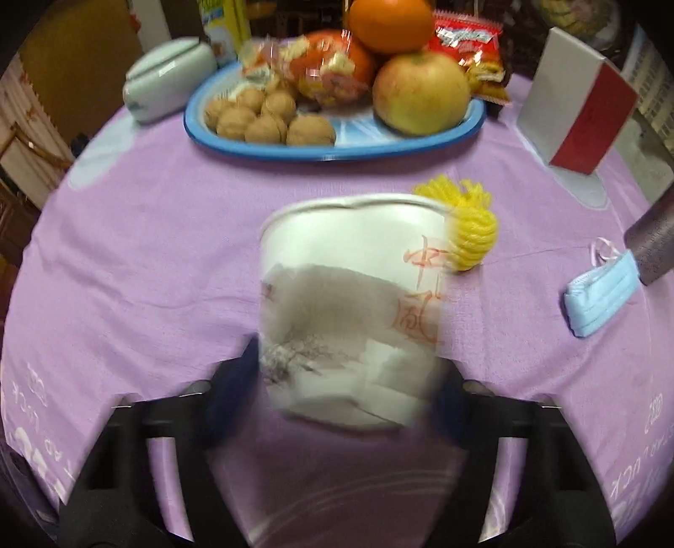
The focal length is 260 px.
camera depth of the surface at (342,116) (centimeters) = 20.3
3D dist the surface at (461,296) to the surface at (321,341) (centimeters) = 8.7
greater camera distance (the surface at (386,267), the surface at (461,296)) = surface at (461,296)
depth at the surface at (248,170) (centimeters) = 17.6
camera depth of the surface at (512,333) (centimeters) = 12.0
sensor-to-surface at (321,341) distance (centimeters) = 8.6
